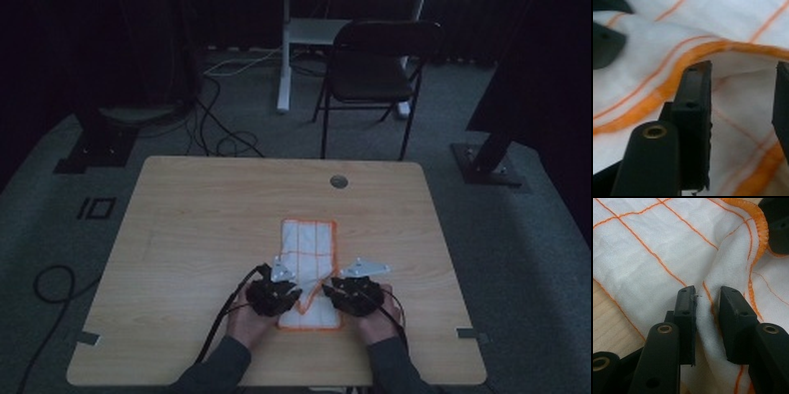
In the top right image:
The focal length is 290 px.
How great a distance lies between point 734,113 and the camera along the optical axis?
118 mm

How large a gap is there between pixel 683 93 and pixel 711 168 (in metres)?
0.05

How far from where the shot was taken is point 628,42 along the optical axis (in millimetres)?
133

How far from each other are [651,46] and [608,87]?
1.15 inches

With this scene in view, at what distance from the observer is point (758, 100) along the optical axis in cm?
11.9

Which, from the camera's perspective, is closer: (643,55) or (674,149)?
(674,149)

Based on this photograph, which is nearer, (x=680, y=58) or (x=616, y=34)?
(x=680, y=58)

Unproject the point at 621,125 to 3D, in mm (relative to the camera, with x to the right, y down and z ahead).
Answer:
(-28, 11, 123)

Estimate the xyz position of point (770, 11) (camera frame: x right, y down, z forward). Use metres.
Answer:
(0.042, -0.045, 0.147)

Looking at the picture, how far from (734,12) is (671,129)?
0.10 meters

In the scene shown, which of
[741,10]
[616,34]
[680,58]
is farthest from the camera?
[741,10]

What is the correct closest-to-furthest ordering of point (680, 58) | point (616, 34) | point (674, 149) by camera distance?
point (674, 149)
point (680, 58)
point (616, 34)

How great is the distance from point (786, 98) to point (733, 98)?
0.04m

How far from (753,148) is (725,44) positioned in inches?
1.94

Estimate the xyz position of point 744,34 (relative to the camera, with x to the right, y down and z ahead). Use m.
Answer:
(0.027, -0.032, 0.144)

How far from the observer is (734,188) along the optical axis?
0.376 feet

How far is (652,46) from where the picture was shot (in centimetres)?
12.9

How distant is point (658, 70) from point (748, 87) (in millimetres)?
39

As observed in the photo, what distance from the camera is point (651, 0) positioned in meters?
0.16

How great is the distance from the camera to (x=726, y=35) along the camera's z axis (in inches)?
5.70

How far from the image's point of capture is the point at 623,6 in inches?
5.62

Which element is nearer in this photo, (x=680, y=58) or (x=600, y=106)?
(x=680, y=58)

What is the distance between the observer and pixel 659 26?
134mm
